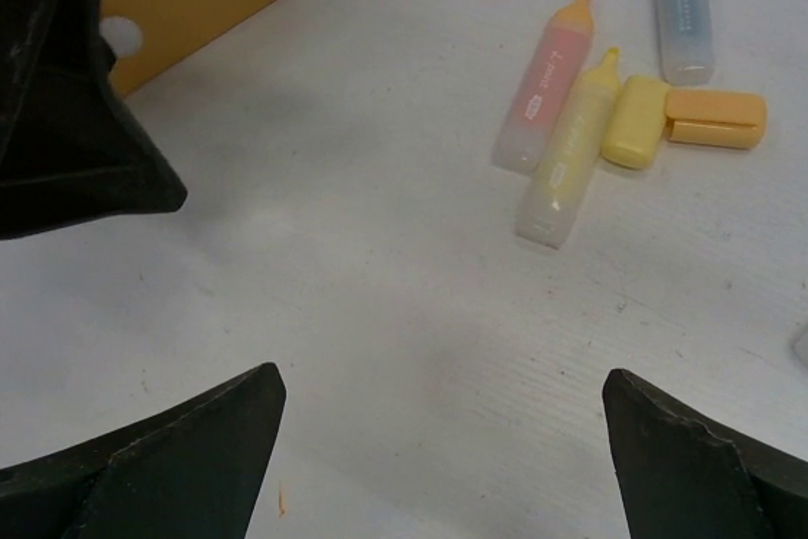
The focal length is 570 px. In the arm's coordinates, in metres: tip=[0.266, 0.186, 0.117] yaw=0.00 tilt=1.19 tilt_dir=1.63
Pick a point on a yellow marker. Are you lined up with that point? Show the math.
Yellow marker: at (547, 215)
Spot straight below the gripper: (485, 426)
Offset right in the picture ~ 0.029 m
Offset up in the picture ~ 0.091 m
Picture right, in the arm's axes = (cos(yaw), sin(yaw)) = (cos(0.00), sin(0.00)) = (1.000, 0.000)
Picture up, in the arm's axes = (-sin(yaw), cos(yaw)) = (0.000, 1.000)
Move = offset right * picture right + offset up * picture up = 0.029 * (1.000, 0.000) + 0.091 * (0.000, 1.000) = (0.029, 0.091) m
Goal = tip + move = (0.266, 0.186) + (0.029, 0.091) = (0.295, 0.277) m
Length of the move = sqrt(0.029**2 + 0.091**2) = 0.096 m
Lined up (within 0.02 m)? 0.096 >= 0.02, so no
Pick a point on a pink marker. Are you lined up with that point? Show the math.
Pink marker: at (563, 48)
Spot straight below the gripper: (485, 426)
Offset right in the picture ~ 0.040 m
Offset up in the picture ~ 0.175 m
Picture right, in the arm's axes = (cos(yaw), sin(yaw)) = (cos(0.00), sin(0.00)) = (1.000, 0.000)
Picture up, in the arm's axes = (-sin(yaw), cos(yaw)) = (0.000, 1.000)
Move = offset right * picture right + offset up * picture up = 0.040 * (1.000, 0.000) + 0.175 * (0.000, 1.000) = (0.040, 0.175) m
Goal = tip + move = (0.266, 0.186) + (0.040, 0.175) = (0.306, 0.361) m
Length of the move = sqrt(0.040**2 + 0.175**2) = 0.180 m
Lined up (within 0.02 m)? 0.180 >= 0.02, so no
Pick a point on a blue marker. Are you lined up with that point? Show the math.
Blue marker: at (683, 6)
Spot straight below the gripper: (485, 426)
Offset right in the picture ~ 0.097 m
Offset up in the picture ~ 0.193 m
Picture right, in the arm's axes = (cos(yaw), sin(yaw)) = (cos(0.00), sin(0.00)) = (1.000, 0.000)
Picture up, in the arm's axes = (-sin(yaw), cos(yaw)) = (0.000, 1.000)
Move = offset right * picture right + offset up * picture up = 0.097 * (1.000, 0.000) + 0.193 * (0.000, 1.000) = (0.097, 0.193) m
Goal = tip + move = (0.266, 0.186) + (0.097, 0.193) = (0.363, 0.379) m
Length of the move = sqrt(0.097**2 + 0.193**2) = 0.216 m
Lined up (within 0.02 m)? 0.216 >= 0.02, so no
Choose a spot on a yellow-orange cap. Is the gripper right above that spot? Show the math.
Yellow-orange cap: at (712, 118)
Spot straight below the gripper: (485, 426)
Offset right in the picture ~ 0.103 m
Offset up in the picture ~ 0.130 m
Picture right, in the arm's axes = (cos(yaw), sin(yaw)) = (cos(0.00), sin(0.00)) = (1.000, 0.000)
Picture up, in the arm's axes = (-sin(yaw), cos(yaw)) = (0.000, 1.000)
Move = offset right * picture right + offset up * picture up = 0.103 * (1.000, 0.000) + 0.130 * (0.000, 1.000) = (0.103, 0.130) m
Goal = tip + move = (0.266, 0.186) + (0.103, 0.130) = (0.369, 0.316) m
Length of the move = sqrt(0.103**2 + 0.130**2) = 0.166 m
Lined up (within 0.02 m)? 0.166 >= 0.02, so no
